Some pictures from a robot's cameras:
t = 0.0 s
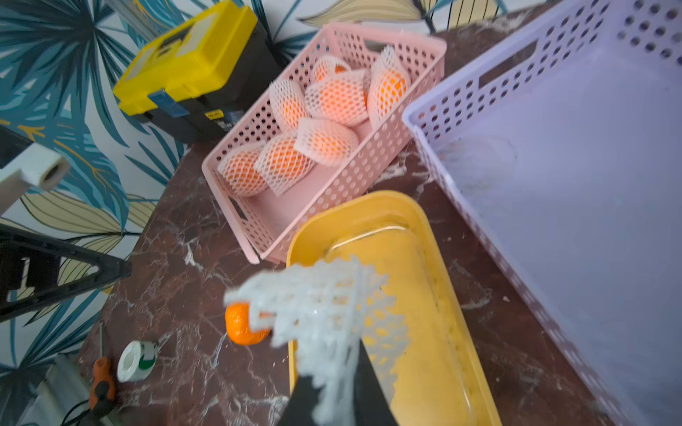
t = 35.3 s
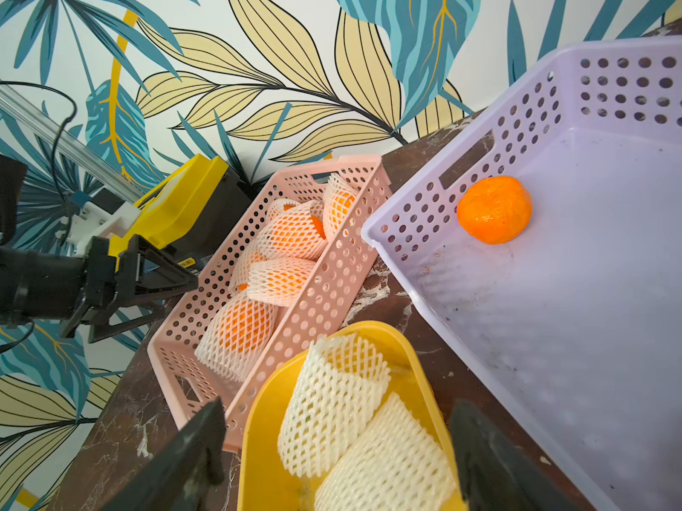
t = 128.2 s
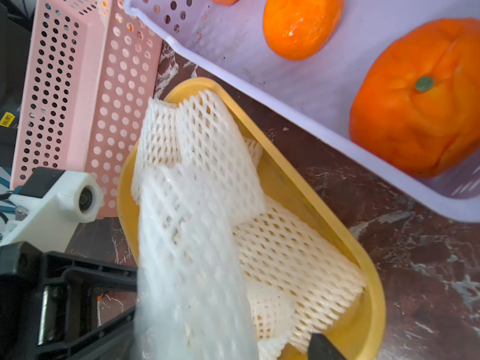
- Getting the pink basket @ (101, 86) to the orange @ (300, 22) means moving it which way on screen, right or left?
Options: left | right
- right
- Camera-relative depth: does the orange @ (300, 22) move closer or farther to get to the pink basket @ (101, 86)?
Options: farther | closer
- farther
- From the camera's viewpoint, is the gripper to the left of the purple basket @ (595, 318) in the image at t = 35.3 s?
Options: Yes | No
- Yes
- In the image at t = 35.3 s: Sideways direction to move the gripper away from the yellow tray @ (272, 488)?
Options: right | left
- right
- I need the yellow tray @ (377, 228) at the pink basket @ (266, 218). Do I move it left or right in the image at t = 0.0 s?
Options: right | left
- left
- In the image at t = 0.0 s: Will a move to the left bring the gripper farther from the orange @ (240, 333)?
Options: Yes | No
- No
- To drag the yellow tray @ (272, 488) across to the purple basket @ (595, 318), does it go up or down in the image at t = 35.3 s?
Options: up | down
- up
